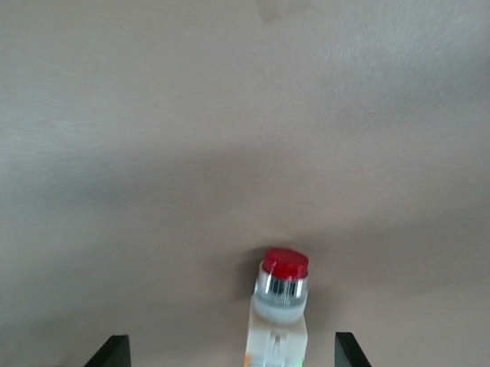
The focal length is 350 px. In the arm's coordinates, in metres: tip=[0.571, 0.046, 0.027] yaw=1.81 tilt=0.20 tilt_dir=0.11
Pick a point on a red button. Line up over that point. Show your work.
Red button: pixel (279, 328)
Where the gripper would land: (240, 297)
Error right in the image: about 0.022 m
Error up in the image: about -0.004 m
Image right, in the arm's axes = (cos(yaw), sin(yaw)) = (cos(1.81), sin(1.81)) = (-0.237, 0.972)
Image up, in the arm's axes = (-sin(yaw), cos(yaw)) = (-0.972, -0.237)
Move = error right * image right + error up * image up = 0.022 * (-0.237, 0.972) + (-0.004) * (-0.972, -0.237) = (-0.001, 0.022) m
New position = tip + move = (0.571, 0.046) + (-0.001, 0.022) = (0.570, 0.068) m
Distance to move = sqrt((-0.001)^2 + 0.022^2) = 0.022 m
Already lined up (within 0.02 m)? 0.022 >= 0.02, so no
